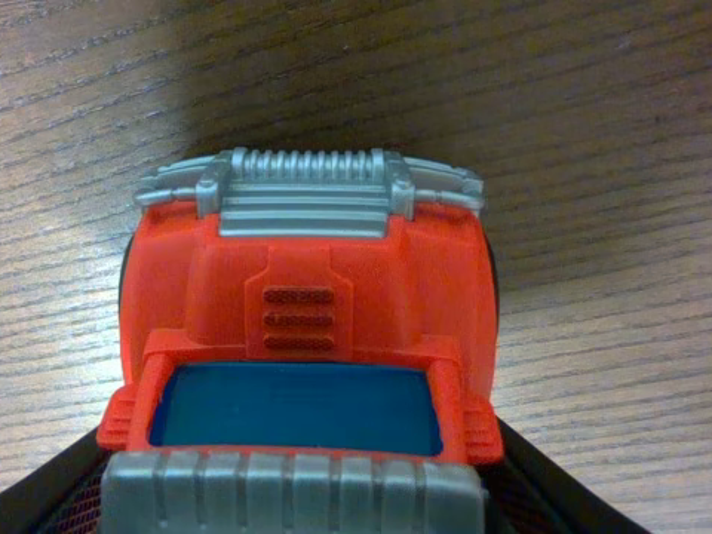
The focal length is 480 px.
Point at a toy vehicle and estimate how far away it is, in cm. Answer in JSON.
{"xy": [301, 422], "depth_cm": 6.5}
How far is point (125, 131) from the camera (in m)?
0.096
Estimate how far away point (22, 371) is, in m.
0.124
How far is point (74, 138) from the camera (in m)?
0.098
